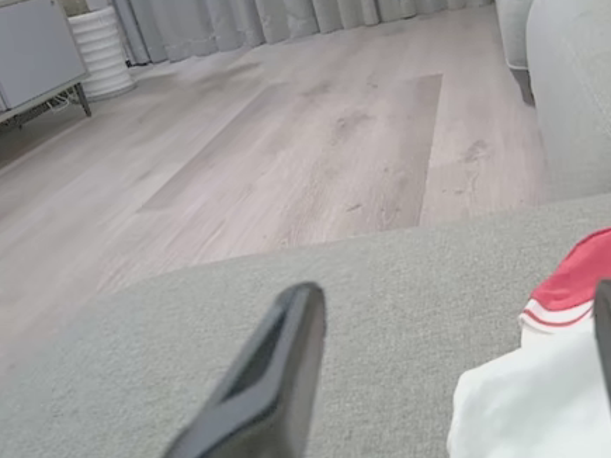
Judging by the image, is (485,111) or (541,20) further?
(485,111)

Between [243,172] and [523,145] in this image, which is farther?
[243,172]

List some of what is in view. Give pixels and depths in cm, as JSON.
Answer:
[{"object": "white sleeve", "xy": [541, 443], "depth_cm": 21.7}]

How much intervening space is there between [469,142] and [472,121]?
0.519 feet

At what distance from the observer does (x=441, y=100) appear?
202.5 cm

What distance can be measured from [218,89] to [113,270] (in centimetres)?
153.5

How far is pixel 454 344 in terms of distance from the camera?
30.1 centimetres

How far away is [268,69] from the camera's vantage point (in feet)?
9.971

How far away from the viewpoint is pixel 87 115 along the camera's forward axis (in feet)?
9.784

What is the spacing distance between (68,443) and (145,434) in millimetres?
42

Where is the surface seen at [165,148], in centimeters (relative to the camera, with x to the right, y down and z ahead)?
(-41.7, -24.7, 225.5)

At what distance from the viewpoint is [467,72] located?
7.428 feet

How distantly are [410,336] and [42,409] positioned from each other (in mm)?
198

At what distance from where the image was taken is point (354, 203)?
58.58 inches

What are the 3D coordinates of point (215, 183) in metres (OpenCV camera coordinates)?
(-0.218, -0.115, 1.832)

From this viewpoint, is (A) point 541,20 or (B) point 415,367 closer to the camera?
(B) point 415,367

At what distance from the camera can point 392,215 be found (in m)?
1.382

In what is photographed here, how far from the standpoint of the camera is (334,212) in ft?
4.825
